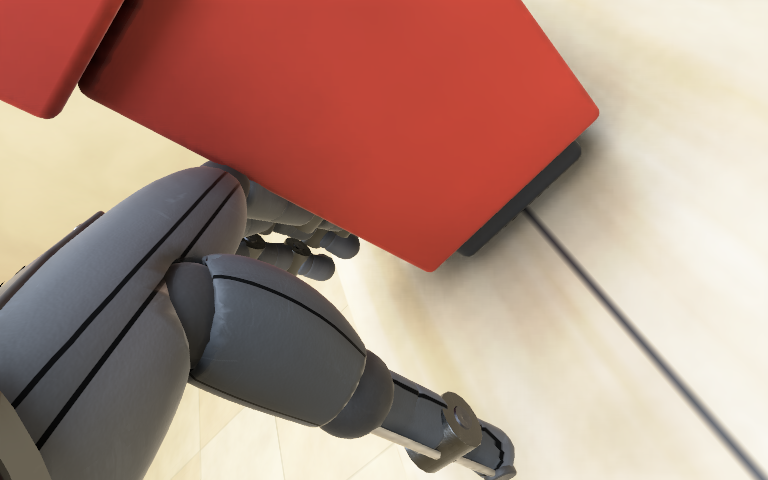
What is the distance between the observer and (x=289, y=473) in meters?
1.32

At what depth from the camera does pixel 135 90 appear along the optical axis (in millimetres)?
99

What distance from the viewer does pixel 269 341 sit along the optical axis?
78 millimetres

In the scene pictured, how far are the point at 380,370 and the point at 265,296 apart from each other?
32mm

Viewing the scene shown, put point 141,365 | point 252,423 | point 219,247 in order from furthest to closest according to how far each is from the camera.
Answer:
point 252,423 → point 219,247 → point 141,365

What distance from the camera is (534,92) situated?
13.2cm

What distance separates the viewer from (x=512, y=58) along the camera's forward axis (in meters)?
0.12

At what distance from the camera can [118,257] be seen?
0.07m

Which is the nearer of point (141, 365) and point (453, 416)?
point (141, 365)

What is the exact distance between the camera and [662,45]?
162 mm

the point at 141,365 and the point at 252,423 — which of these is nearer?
the point at 141,365

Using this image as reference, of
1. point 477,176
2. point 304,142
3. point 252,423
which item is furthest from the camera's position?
point 252,423

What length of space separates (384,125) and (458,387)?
0.10 metres

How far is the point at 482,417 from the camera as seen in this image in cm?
15.7

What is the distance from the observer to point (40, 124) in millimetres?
1698

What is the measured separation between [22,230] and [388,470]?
185.6 centimetres

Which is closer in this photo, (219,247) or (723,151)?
(219,247)

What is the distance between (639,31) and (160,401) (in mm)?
193

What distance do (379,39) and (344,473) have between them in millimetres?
1258

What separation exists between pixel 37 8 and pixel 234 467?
170.4 centimetres

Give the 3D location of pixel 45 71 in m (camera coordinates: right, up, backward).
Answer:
(-0.063, 0.031, -0.085)

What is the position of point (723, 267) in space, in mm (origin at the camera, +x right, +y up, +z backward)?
(92, -7, -124)

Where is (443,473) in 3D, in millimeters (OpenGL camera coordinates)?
(21, -81, -159)
